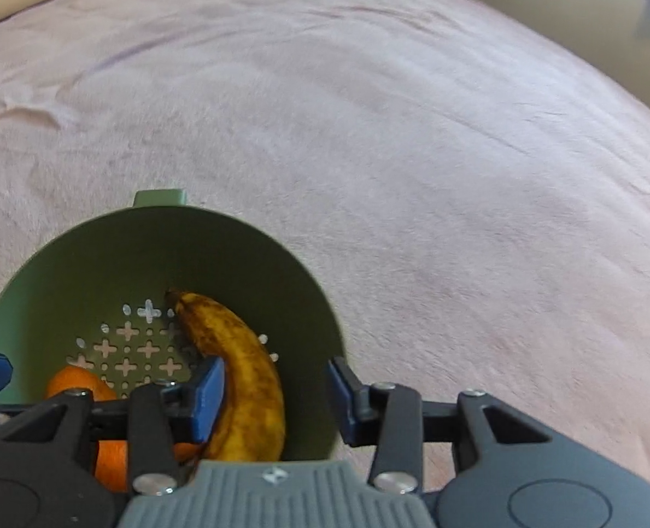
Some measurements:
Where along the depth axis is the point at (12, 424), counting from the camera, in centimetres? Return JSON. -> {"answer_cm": 6.1}
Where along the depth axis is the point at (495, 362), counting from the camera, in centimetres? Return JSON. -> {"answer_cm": 30.2}
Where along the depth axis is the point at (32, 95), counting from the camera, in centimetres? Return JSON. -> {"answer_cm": 40.7}
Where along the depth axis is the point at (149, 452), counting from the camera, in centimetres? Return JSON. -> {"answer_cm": 6.3}
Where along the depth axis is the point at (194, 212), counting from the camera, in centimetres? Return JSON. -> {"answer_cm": 23.5}
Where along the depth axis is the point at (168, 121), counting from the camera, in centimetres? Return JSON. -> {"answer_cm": 40.6}
